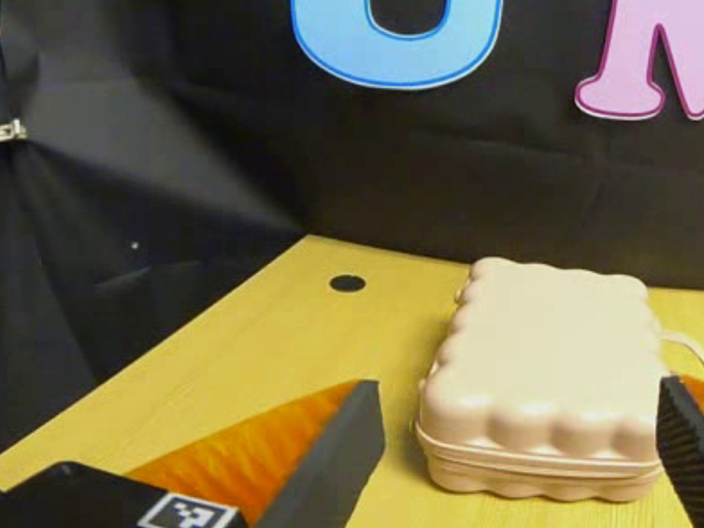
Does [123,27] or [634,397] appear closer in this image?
[634,397]

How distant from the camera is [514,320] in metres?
0.600

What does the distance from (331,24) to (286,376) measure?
54.8 centimetres

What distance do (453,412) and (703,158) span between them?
0.539 m

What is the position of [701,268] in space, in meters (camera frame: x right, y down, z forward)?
(0.535, 0.033, 0.783)

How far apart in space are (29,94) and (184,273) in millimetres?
473

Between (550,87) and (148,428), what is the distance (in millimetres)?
730

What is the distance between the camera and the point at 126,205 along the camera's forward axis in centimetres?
101.7

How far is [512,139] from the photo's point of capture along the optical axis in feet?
2.516

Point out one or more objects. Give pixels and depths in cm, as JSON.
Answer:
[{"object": "suitcase", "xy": [539, 381], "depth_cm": 51.0}]

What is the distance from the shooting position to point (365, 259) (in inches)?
40.16

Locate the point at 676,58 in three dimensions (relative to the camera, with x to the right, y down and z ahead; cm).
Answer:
(41.3, -29.1, 60.6)

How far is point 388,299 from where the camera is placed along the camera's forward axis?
0.913 m

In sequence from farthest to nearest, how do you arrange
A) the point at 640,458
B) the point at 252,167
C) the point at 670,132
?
1. the point at 252,167
2. the point at 670,132
3. the point at 640,458

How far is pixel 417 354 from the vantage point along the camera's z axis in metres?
0.788

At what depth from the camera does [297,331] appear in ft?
2.770

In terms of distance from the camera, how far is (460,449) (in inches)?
20.19
